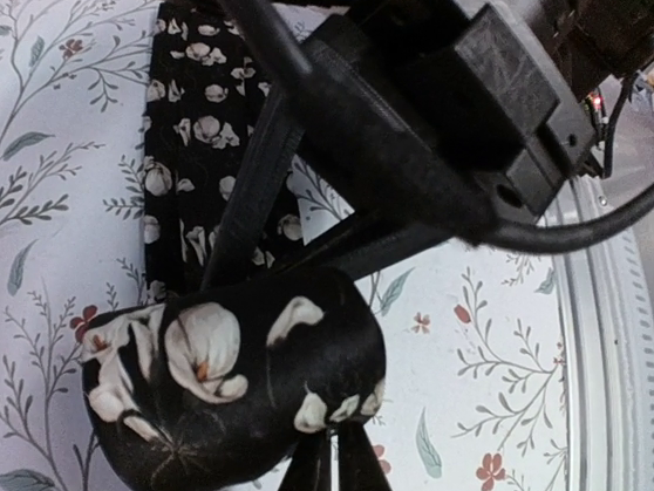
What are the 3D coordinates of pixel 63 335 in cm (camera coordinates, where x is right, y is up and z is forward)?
(-9.9, -3.4, 12.6)

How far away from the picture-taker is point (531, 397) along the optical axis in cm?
18.2

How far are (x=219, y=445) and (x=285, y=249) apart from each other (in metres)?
0.110

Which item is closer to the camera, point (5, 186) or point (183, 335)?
point (183, 335)

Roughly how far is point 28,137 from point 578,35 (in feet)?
1.304

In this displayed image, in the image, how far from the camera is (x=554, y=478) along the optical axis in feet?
0.541

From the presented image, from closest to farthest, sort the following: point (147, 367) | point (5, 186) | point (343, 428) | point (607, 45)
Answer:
point (147, 367) → point (343, 428) → point (5, 186) → point (607, 45)

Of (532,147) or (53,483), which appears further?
(53,483)

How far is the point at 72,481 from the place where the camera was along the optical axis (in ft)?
0.344

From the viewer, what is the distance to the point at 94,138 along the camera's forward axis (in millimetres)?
163

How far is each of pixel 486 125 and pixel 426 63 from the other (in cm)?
1.9

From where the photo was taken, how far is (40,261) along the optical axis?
133mm

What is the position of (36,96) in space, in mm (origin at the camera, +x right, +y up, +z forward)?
(-152, 76, 161)

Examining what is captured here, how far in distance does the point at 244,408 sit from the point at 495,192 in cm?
7.1

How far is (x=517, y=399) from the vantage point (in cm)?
17.9

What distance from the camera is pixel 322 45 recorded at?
85 mm

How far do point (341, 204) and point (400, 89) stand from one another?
0.104 meters

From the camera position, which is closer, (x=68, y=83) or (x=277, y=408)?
(x=277, y=408)

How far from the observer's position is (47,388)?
116 mm

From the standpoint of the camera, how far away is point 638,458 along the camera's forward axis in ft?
0.609

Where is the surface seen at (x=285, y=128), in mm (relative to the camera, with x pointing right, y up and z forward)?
(-10, 28, 92)

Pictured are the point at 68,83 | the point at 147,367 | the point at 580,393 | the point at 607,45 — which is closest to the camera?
the point at 147,367

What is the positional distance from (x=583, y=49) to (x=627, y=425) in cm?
29.9
